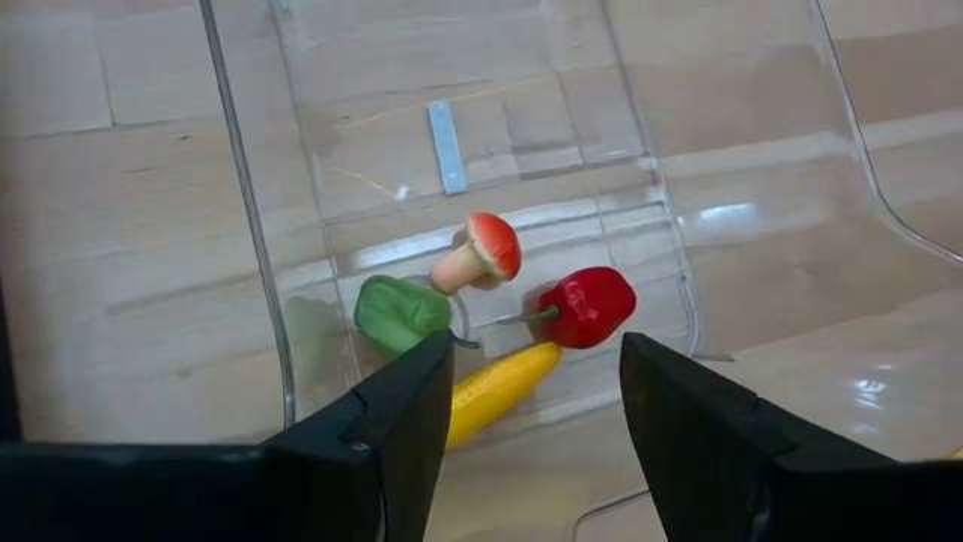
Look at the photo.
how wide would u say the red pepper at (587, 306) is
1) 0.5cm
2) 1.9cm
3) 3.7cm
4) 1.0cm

3

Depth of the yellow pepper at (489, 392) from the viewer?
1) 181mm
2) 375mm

1

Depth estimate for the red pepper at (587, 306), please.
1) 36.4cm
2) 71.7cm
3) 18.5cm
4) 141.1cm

3

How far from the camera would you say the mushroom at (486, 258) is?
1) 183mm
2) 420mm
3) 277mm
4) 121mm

1

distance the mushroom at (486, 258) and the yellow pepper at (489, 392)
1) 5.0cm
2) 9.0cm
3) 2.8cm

1

